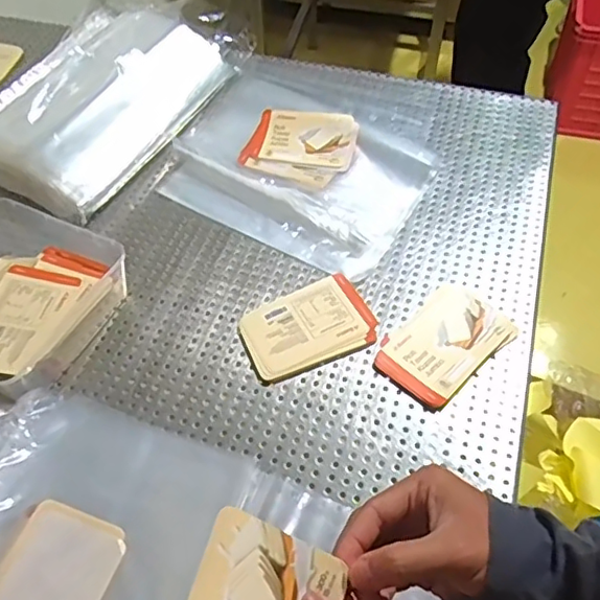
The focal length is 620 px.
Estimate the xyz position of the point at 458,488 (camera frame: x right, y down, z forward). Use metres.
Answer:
(0.092, 0.109, 0.357)

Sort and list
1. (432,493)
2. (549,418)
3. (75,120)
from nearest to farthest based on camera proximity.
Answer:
(432,493), (75,120), (549,418)

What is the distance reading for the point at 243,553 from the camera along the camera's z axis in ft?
1.05

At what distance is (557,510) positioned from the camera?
1.12 metres

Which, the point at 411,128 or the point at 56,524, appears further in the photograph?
the point at 411,128

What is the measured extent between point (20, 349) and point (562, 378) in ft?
3.35

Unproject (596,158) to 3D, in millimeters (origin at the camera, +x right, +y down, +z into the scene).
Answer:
(1006, -481, 2097)

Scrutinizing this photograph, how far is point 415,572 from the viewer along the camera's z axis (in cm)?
32.1

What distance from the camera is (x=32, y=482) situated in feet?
1.85

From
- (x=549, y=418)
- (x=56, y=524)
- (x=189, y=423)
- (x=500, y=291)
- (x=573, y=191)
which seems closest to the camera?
(x=56, y=524)

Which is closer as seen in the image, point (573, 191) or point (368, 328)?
point (368, 328)

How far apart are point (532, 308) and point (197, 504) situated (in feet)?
1.33

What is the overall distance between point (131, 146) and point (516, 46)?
1150mm

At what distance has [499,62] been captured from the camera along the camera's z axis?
1.65 m

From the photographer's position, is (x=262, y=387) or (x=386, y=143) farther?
(x=386, y=143)

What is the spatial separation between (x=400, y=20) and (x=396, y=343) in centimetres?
198.1

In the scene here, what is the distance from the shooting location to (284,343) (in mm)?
663

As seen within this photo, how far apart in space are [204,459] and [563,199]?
1961 mm

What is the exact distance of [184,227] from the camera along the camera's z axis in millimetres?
771

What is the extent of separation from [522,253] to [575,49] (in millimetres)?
1506

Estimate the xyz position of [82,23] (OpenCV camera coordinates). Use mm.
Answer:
(-324, -410, 917)

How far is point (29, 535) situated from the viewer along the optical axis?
538mm

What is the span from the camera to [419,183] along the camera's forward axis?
2.609ft
